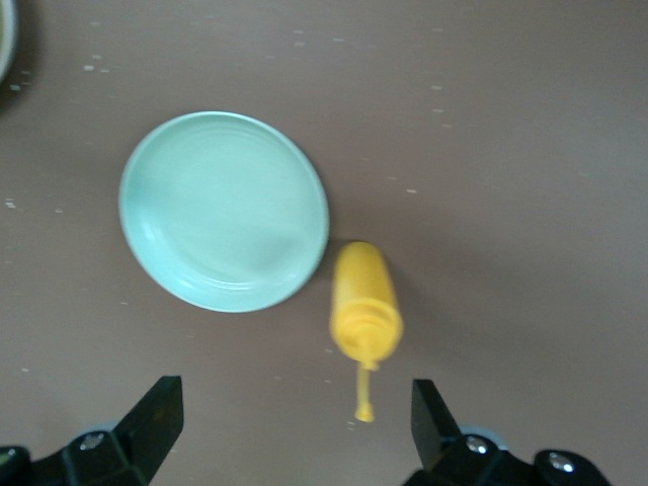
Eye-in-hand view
Between the yellow squeeze bottle seen at (366, 316) and the mint-green plate seen at (224, 212), the one closer to the camera is the yellow squeeze bottle.
The estimated width of the mint-green plate seen at (224, 212) is 7.9 inches.
The direct distance between the yellow squeeze bottle seen at (366, 316) and the mint-green plate seen at (224, 212) works out to 7.8 inches.
